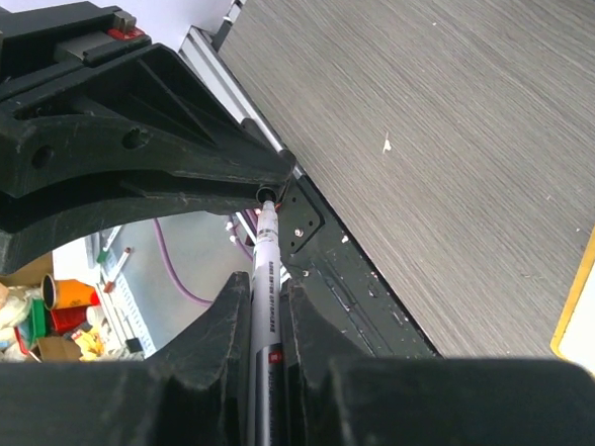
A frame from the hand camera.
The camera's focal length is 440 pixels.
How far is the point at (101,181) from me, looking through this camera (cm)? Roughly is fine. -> 16 centimeters, roughly.
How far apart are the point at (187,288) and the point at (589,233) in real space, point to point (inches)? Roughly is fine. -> Best guess: 22 inches.
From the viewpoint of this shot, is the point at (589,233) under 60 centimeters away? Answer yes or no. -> Yes
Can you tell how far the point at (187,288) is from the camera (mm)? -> That's 728 millimeters.
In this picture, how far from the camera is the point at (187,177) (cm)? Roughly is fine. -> I'd estimate 17 centimeters.
